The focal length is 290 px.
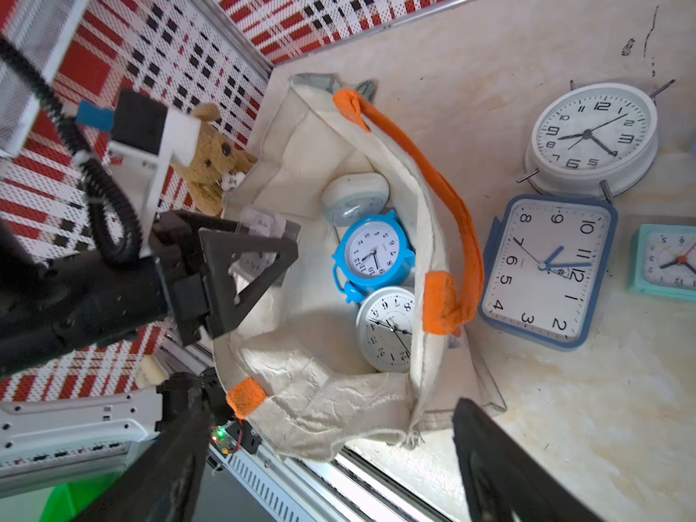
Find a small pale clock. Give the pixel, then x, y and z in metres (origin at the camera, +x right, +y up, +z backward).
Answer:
(355, 199), at (0.009, 0.082, -0.422)

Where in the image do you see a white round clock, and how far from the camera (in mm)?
[388,326], 386 mm

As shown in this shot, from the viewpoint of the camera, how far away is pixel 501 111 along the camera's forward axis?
440 millimetres

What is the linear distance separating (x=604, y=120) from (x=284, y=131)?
345 millimetres

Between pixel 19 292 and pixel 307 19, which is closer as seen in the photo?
pixel 19 292

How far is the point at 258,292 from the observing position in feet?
0.721

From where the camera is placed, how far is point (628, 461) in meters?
0.289

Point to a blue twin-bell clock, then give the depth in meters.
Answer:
(374, 255), 0.438 meters

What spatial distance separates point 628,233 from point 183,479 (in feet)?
1.431

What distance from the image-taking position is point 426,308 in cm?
20.0

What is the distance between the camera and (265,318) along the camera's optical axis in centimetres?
37.7

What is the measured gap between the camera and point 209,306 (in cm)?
18.8

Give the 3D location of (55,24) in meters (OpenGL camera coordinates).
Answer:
(-0.489, 0.368, -0.442)

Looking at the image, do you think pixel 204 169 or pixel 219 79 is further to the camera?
pixel 219 79

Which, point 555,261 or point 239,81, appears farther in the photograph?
point 239,81

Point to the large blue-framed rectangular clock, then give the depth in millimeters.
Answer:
(547,271), 335 millimeters

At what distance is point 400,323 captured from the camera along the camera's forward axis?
1.258 ft

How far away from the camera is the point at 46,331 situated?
15.3 cm

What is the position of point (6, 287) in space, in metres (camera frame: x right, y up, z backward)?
(-0.174, -0.013, -0.134)

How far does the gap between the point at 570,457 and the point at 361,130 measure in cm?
35.8

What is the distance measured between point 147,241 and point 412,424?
19.4cm
